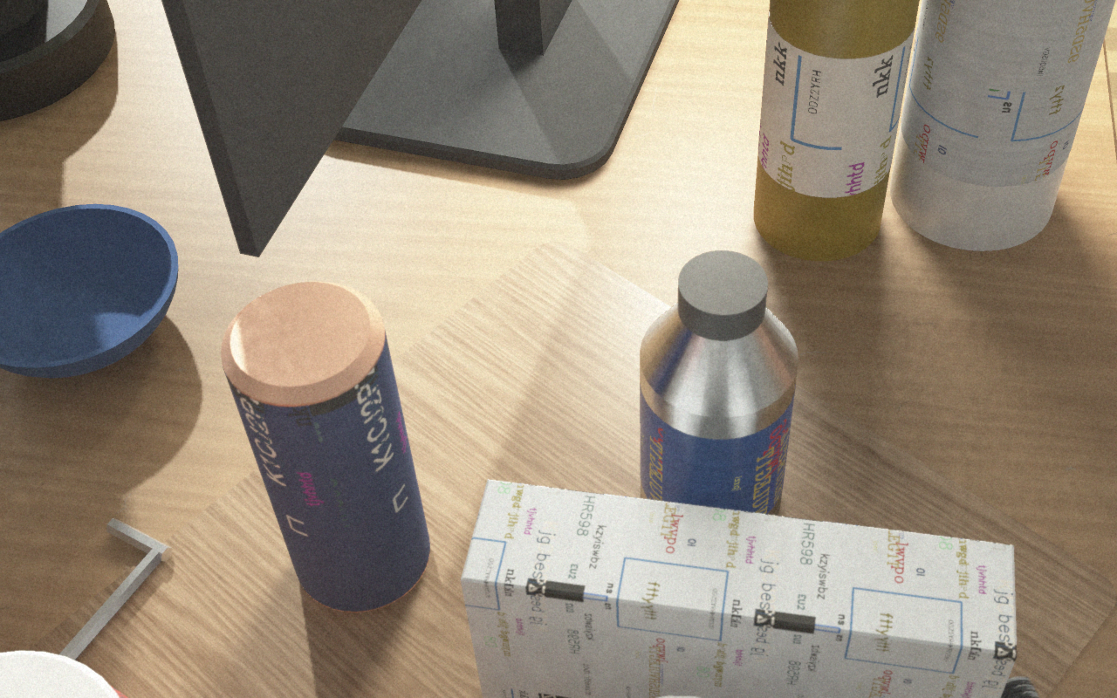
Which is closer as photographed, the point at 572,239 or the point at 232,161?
the point at 232,161

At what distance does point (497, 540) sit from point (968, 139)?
11.46 inches

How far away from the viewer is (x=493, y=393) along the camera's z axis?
1.976ft

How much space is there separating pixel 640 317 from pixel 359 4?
181mm

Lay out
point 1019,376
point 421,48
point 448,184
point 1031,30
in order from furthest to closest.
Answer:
1. point 421,48
2. point 448,184
3. point 1019,376
4. point 1031,30

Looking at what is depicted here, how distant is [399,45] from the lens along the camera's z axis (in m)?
0.752

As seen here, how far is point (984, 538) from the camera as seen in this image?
21.36 inches

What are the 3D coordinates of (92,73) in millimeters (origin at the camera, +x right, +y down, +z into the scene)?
(-253, -149, 760)

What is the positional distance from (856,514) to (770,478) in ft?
0.180

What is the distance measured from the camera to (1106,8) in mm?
557

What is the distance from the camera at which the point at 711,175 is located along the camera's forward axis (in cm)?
68.7

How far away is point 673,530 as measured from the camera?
0.445m

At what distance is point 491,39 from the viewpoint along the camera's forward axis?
29.59 inches

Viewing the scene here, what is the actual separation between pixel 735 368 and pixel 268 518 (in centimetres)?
20.8

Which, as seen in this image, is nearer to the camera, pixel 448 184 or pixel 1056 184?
pixel 1056 184

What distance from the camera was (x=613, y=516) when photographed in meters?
0.449

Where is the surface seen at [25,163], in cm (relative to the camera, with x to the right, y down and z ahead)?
(-27.3, -9.5, 71.9)
